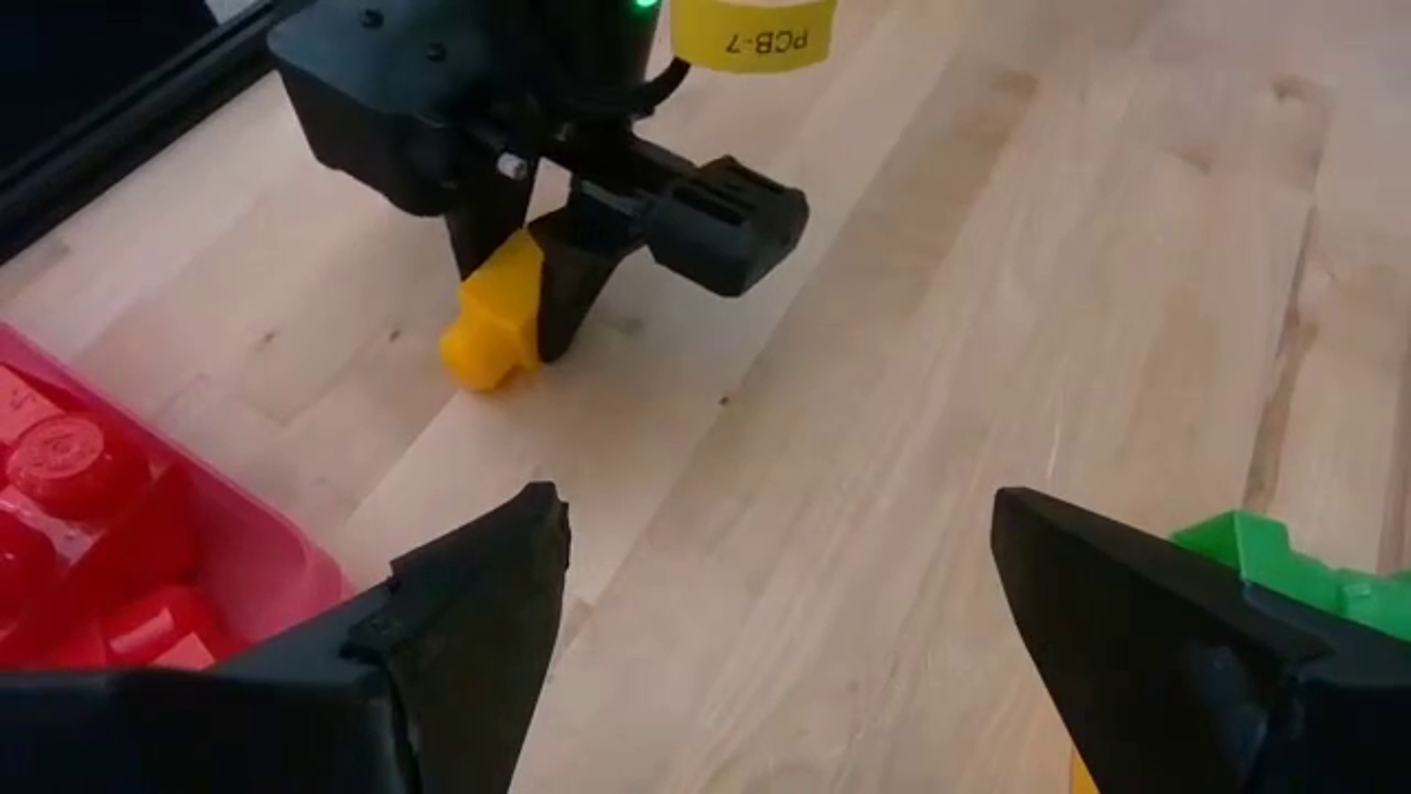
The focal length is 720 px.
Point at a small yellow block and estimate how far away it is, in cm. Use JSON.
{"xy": [490, 316], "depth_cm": 26.6}
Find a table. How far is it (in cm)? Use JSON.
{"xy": [640, 508], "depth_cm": 26.5}
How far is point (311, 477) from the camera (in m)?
0.267
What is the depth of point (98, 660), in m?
0.206
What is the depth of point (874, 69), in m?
0.388
